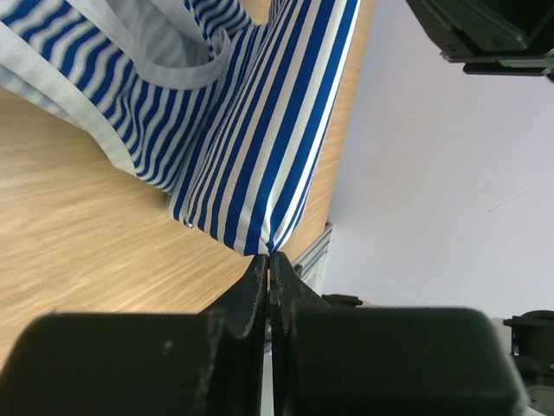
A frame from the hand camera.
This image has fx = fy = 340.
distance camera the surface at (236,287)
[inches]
3.8 inches.
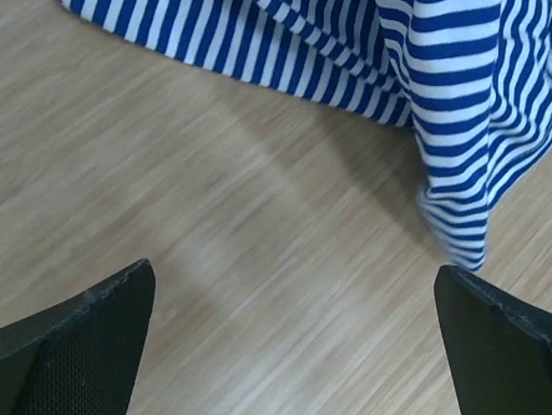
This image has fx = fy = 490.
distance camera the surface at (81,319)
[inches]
4.0 inches.
